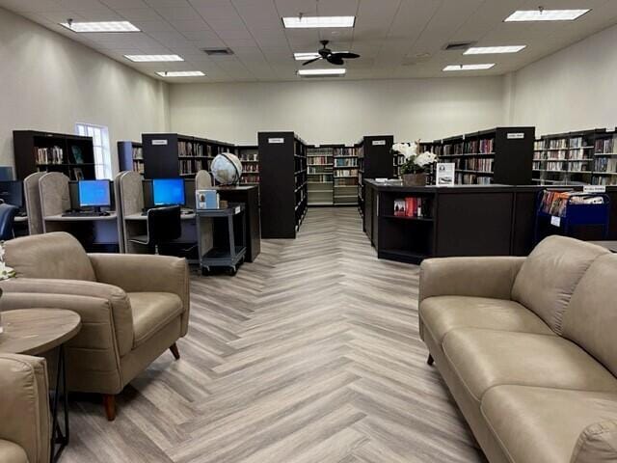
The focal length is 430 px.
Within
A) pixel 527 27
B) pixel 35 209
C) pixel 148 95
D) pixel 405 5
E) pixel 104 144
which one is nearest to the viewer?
pixel 35 209

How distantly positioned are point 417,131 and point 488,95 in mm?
2220

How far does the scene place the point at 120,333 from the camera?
2221mm

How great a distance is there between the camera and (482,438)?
68.2 inches

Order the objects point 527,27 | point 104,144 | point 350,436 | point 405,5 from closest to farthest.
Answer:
1. point 350,436
2. point 405,5
3. point 527,27
4. point 104,144

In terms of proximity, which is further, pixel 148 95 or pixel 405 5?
pixel 148 95

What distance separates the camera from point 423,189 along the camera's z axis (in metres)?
5.42

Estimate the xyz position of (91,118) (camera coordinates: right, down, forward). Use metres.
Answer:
(-4.33, -2.26, 8.62)

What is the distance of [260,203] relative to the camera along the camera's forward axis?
25.6 feet

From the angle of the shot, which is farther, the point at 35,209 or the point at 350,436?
the point at 35,209

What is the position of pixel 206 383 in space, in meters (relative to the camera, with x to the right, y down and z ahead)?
(-0.64, 0.95, 2.71)

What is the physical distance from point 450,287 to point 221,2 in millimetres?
5530

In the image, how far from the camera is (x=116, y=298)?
2.21 meters

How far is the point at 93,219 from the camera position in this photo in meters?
5.13

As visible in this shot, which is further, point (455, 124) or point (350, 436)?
point (455, 124)

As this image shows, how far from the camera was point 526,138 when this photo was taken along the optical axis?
7266mm

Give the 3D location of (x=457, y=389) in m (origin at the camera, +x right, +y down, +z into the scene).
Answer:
(0.71, 0.75, 2.05)

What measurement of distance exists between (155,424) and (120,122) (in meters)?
8.98

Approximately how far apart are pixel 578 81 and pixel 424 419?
29.6 ft

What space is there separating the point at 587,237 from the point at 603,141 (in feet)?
12.1

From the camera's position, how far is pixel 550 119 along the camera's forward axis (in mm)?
9961

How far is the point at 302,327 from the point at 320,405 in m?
1.20

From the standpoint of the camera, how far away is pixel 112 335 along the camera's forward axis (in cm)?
218
